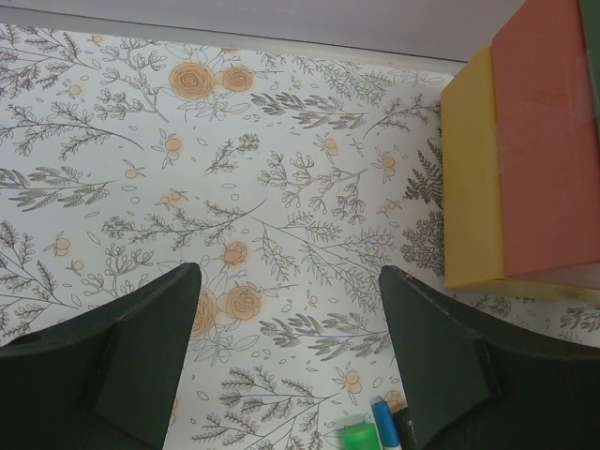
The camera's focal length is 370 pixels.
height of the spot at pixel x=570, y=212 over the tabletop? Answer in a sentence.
It's 135mm up.
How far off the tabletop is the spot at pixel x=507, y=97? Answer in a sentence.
Its height is 93mm.
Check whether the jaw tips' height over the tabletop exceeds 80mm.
yep
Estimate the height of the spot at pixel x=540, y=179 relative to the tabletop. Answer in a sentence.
Its height is 116mm.
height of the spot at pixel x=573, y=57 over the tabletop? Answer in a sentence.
It's 146mm up.
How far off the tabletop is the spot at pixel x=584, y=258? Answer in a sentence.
Its height is 140mm.
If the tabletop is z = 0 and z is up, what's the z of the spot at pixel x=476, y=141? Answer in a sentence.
It's 60mm up.
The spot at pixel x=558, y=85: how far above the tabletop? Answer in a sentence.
Its height is 136mm.
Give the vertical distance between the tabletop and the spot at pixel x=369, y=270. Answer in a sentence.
Its height is 0mm.
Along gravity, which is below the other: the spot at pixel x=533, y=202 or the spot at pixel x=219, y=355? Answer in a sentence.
It's the spot at pixel x=219, y=355.
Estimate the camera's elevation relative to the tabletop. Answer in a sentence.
The camera is at 296mm.
